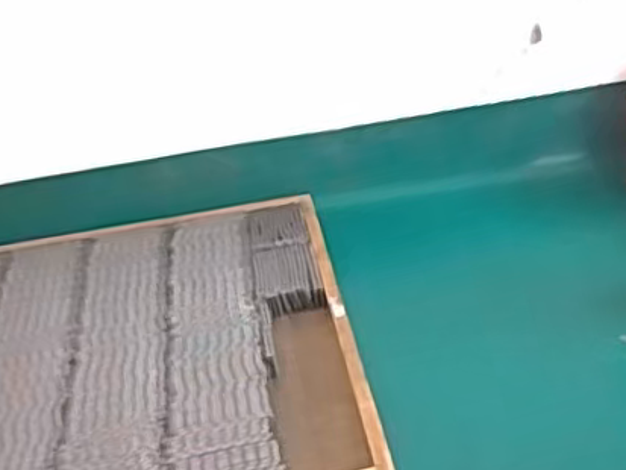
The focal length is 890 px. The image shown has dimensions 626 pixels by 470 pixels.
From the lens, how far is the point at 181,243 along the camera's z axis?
88.8 centimetres

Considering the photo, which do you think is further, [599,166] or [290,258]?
[599,166]

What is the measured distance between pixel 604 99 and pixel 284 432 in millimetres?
537

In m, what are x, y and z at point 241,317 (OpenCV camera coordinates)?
(-0.060, 0.070, 0.783)

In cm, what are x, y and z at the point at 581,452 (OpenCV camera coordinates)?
(19.6, 15.7, 65.7)

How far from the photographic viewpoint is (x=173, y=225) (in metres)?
0.930

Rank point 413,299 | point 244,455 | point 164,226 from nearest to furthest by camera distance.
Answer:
point 244,455 → point 413,299 → point 164,226

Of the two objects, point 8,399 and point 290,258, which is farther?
point 290,258

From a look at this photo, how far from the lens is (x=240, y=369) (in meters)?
0.727

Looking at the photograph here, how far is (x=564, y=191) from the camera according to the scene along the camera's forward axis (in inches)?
37.31

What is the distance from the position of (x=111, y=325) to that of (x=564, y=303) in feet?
1.306

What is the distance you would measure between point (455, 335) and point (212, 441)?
225 millimetres

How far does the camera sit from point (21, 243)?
0.936 m

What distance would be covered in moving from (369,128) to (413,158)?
6.0 cm

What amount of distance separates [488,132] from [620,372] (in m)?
0.350

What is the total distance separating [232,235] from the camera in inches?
35.11

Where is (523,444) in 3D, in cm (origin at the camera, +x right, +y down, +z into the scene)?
(15.6, 15.4, 66.8)

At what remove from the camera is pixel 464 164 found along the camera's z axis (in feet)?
3.228

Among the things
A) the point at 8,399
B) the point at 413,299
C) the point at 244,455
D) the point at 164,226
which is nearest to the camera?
the point at 244,455

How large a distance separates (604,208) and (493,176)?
13.3 centimetres

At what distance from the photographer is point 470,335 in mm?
763

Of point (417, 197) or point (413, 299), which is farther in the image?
point (417, 197)

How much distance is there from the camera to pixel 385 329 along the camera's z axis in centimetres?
76.1
